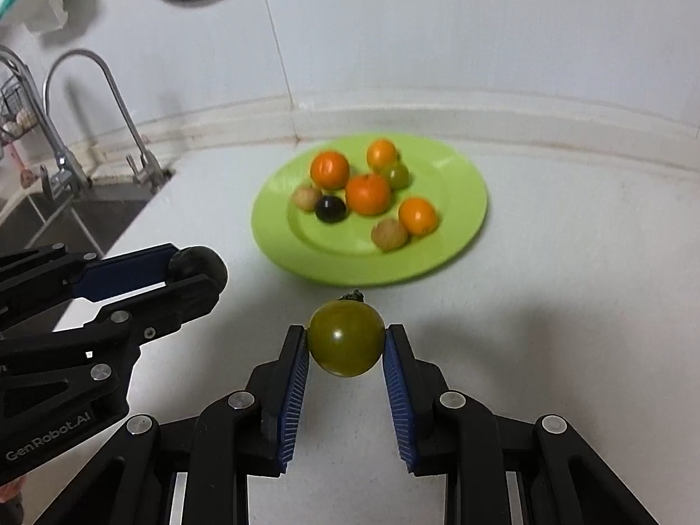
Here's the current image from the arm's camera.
### If I poke the sink @ (78, 216) on its left side, will it slide toward the centre of the photo?
yes

### If the sink @ (78, 216) were pushed a little toward the left edge of the frame, would it get farther from the centre?
yes

